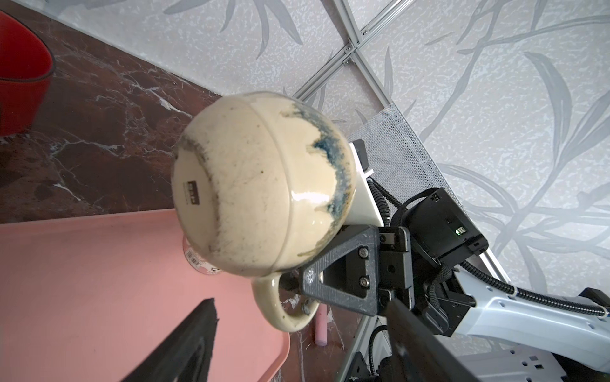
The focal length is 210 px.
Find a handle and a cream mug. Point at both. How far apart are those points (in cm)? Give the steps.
Handle: pixel (289, 322), depth ≈ 13.0 cm
Cream mug: pixel (263, 171), depth ≈ 8.2 cm
Gap across the image ≈ 8.2 cm
Depth gap = 13.0 - 8.2 = 4.8 cm
Total distance = √(gap across the image² + depth gap²) = √(8.2² + 4.8²) = 9.5 cm
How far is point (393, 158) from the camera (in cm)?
66.9
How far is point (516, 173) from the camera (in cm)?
55.7
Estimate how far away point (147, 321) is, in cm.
24.2
